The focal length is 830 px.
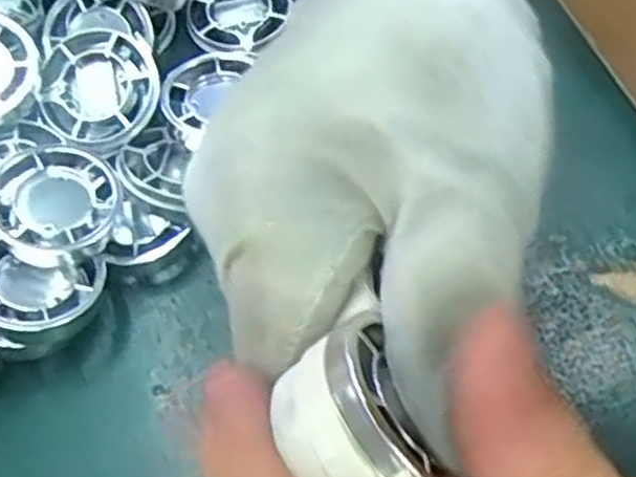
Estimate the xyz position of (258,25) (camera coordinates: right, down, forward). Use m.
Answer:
(-0.022, -0.077, 0.300)

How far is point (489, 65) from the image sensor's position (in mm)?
172

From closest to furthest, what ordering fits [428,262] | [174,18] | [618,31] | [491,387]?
1. [491,387]
2. [428,262]
3. [174,18]
4. [618,31]

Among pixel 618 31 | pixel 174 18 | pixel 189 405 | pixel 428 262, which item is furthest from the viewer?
pixel 618 31

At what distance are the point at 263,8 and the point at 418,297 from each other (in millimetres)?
186

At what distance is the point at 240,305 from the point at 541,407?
5.9 centimetres

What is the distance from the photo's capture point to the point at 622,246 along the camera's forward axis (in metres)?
0.26

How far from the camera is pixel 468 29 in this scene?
0.17 m

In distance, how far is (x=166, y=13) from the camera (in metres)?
0.30

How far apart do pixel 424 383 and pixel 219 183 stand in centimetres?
5.6

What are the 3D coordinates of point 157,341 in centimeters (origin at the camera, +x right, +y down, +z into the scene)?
(-4.9, 3.1, 25.2)

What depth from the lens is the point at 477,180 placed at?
0.511ft

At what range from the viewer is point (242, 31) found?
0.980 ft

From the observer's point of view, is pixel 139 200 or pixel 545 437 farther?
pixel 139 200

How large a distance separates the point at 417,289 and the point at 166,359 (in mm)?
122

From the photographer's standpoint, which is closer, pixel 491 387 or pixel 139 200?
pixel 491 387

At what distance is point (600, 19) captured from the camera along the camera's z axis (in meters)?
0.63

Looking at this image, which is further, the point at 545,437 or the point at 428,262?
the point at 428,262

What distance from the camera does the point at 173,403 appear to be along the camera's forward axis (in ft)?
0.80

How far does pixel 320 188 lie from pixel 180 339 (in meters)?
0.11

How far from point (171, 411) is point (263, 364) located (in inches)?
3.85

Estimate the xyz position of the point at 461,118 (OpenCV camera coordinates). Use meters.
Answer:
(0.028, -0.023, 0.161)

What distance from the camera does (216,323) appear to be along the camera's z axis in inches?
10.05
